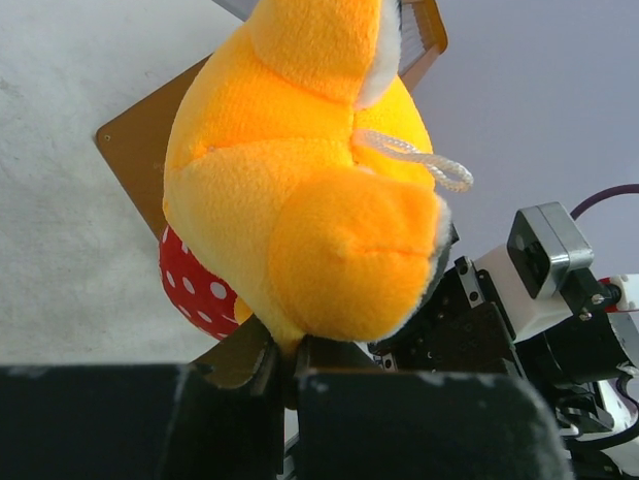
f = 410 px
Seen from the camera, point (238, 167) lies at a depth of 9.6 centimetres.
The real-world distance between point (257, 204) and point (565, 109) is approximately 82.3 centimetres.
Point (303, 92) has a depth from the camera of 9.8 centimetres.
Of point (275, 22) and point (565, 109), the one nearer the lens is point (275, 22).
In this image, the depth of point (206, 148) is roughly 10.0 centimetres.
